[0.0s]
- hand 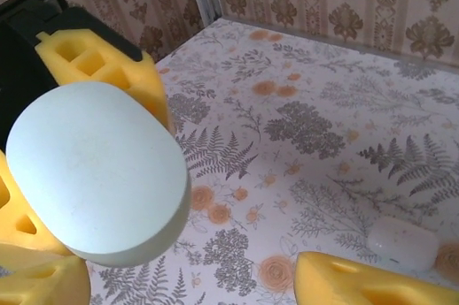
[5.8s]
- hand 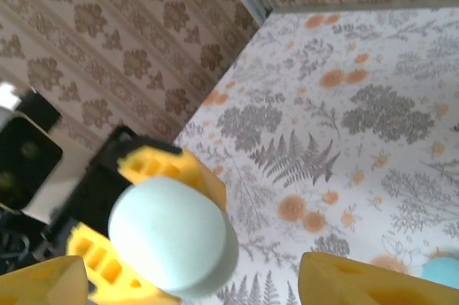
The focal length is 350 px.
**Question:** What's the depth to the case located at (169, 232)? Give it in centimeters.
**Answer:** 13.6

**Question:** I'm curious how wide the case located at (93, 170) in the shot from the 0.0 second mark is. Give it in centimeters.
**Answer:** 3.9

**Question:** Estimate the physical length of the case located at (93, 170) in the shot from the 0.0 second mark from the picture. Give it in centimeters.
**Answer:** 5.6

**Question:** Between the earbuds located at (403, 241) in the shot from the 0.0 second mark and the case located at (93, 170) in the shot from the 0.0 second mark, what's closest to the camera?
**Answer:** case

